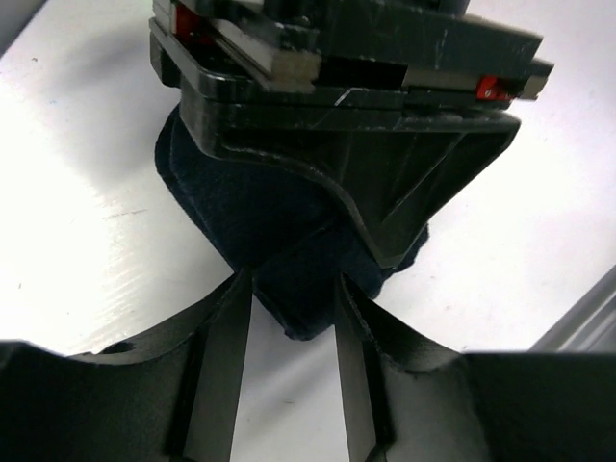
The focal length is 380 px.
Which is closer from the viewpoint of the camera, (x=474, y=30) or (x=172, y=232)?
(x=474, y=30)

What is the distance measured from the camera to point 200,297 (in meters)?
0.169

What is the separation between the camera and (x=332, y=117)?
0.276 feet

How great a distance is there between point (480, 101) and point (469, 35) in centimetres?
3.2

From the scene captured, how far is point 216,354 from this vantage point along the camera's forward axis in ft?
0.297

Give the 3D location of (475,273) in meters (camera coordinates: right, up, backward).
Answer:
(0.103, -0.025, -0.228)

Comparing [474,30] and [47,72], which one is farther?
[47,72]

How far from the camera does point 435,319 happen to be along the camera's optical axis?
0.709 ft

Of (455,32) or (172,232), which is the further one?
(172,232)

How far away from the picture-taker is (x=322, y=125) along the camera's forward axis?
8.4 centimetres

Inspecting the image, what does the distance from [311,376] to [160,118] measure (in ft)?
0.462

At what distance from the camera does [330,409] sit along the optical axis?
0.191 metres

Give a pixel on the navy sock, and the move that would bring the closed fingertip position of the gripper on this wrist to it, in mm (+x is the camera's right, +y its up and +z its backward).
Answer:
[260,221], offset (-15, 23, -20)

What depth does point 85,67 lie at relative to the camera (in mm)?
154

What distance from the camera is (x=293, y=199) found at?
0.175 m

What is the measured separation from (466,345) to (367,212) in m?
0.138

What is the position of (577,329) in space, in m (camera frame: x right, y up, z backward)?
(0.189, -0.067, -0.259)

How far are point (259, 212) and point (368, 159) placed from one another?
0.067 meters
